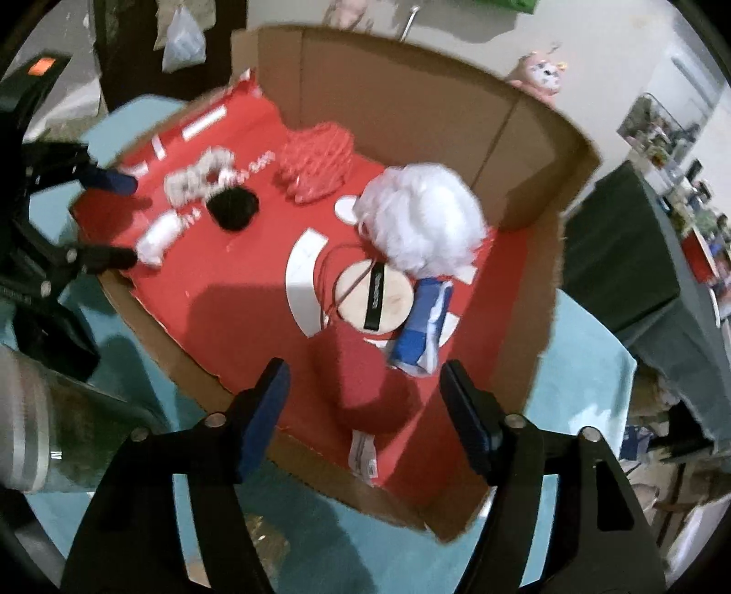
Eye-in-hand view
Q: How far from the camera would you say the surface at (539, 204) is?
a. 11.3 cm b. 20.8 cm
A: b
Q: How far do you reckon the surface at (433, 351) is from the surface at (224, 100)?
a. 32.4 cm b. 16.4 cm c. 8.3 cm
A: a
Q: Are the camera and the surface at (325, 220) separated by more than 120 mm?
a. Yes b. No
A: a
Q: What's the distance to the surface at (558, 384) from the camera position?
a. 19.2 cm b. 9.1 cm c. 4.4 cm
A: a
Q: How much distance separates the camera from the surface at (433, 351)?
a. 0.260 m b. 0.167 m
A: b
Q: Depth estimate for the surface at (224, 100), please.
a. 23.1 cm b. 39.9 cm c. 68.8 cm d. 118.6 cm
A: a
